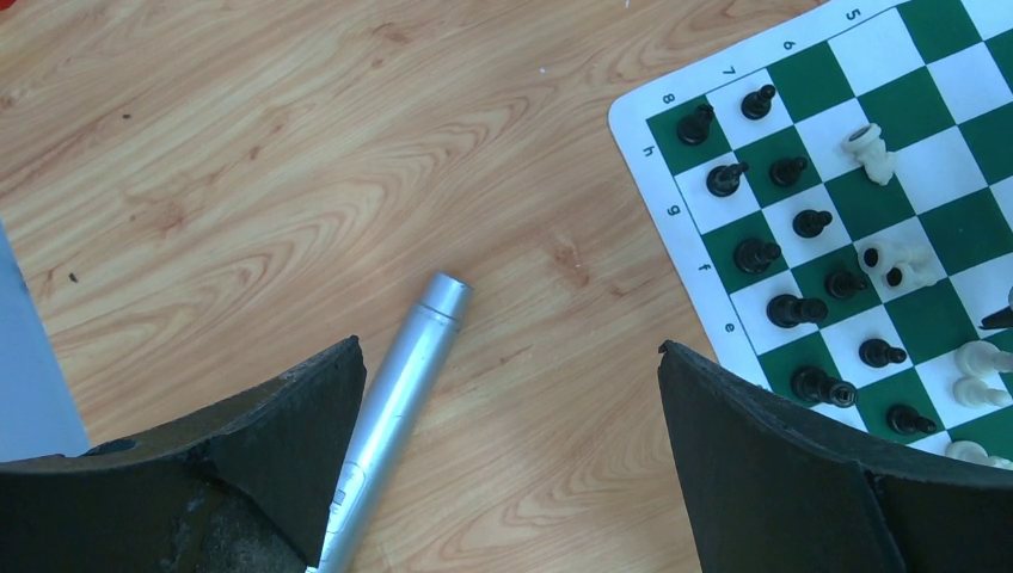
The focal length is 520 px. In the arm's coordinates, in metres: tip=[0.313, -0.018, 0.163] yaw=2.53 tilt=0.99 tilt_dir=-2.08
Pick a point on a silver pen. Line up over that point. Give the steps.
Silver pen: at (399, 390)
Where the gripper would land: (547, 345)
Offset right in the picture ≈ -0.077 m
Offset up in the picture ≈ -0.026 m
Picture right, in the arm's axes = (cos(yaw), sin(yaw)) = (cos(2.53), sin(2.53)) = (-0.819, 0.574)
Picture up, in the arm's axes = (-sin(yaw), cos(yaw)) = (-0.574, -0.819)
Move = offset right × picture right + offset up × picture up = -0.077 × (-0.819, 0.574) + (-0.026) × (-0.574, -0.819) = (0.078, -0.023) m
Goal = tip + move = (0.313, -0.018) + (0.078, -0.023) = (0.391, -0.041) m
Distance to move = √(0.078² + (-0.023)²) = 0.081 m
Lined up before the move (within 0.02 m)? 0.081 ≥ 0.02, so no
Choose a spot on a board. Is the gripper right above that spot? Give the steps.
Board: at (898, 65)
Where the gripper would land: (547, 345)
Offset right in the picture ≈ 0.195 m
Offset up in the picture ≈ 0.159 m
Picture right, in the arm's axes = (cos(yaw), sin(yaw)) = (cos(2.53), sin(2.53)) = (-0.819, 0.574)
Picture up, in the arm's axes = (-sin(yaw), cos(yaw)) = (-0.574, -0.819)
Move = offset right × picture right + offset up × picture up = 0.195 × (-0.819, 0.574) + 0.159 × (-0.574, -0.819) = (-0.251, -0.018) m
Goal = tip + move = (0.313, -0.018) + (-0.251, -0.018) = (0.062, -0.036) m
Distance to move = √((-0.251)² + (-0.018)²) = 0.252 m
Lined up (within 0.02 m)? 0.252 ≥ 0.02, so no
